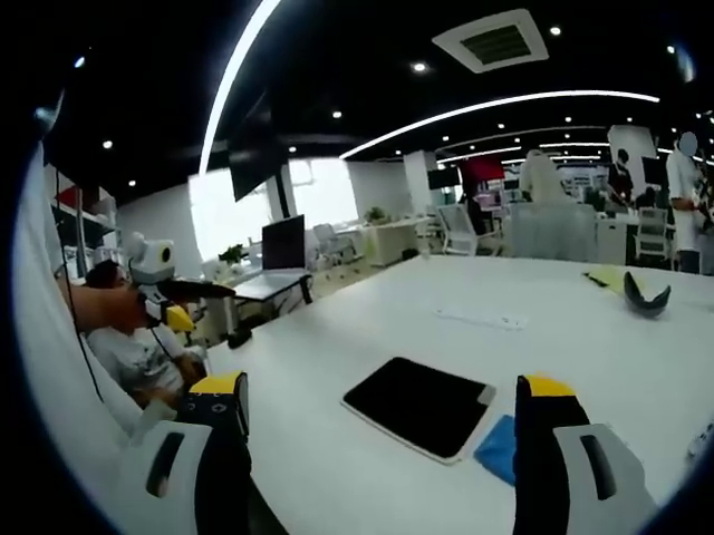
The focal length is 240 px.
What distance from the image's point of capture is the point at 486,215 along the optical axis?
2.644 m

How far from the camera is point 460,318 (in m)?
0.589

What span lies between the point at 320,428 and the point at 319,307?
0.580m

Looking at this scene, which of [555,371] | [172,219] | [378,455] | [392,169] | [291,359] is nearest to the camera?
[378,455]

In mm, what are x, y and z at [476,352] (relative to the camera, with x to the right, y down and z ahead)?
(218, 164, 437)

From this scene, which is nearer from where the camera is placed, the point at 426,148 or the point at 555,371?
the point at 555,371

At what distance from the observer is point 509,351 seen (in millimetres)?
407

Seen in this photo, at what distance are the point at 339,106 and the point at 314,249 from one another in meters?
3.051

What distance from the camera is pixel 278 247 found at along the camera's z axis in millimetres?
1031

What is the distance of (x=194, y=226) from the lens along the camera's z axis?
3445 mm

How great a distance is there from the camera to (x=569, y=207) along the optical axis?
0.774m

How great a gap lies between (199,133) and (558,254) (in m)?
4.148

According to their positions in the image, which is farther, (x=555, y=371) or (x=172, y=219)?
(x=172, y=219)

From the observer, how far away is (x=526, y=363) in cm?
35.6

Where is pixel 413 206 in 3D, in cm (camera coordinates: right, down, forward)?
(119.9, -193.9, 654.8)

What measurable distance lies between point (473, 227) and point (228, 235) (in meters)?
4.178

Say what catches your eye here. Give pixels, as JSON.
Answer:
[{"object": "mirror", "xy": [417, 404]}]

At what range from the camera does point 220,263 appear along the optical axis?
2353 millimetres
